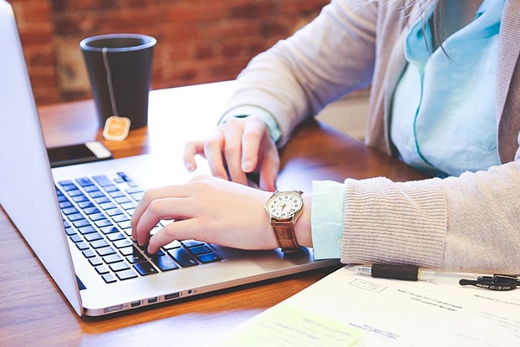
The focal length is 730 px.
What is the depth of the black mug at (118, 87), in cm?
125.2
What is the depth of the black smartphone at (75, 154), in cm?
115.6
